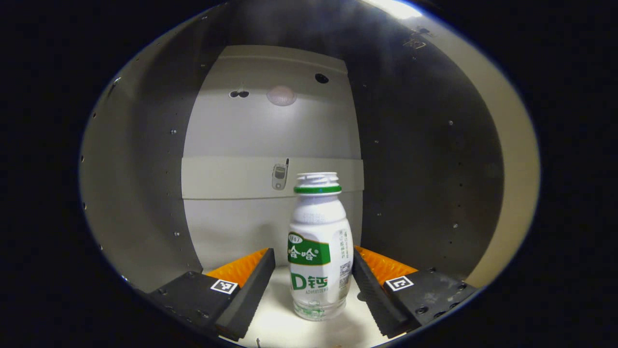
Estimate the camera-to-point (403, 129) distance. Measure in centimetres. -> about 22 cm
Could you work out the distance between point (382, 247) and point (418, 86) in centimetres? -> about 35 cm
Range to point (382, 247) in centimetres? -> about 26 cm
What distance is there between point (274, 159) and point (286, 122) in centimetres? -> about 8 cm
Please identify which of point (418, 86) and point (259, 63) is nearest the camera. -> point (418, 86)
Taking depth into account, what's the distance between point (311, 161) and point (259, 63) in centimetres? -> about 29 cm
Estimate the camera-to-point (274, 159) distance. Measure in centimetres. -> about 26 cm
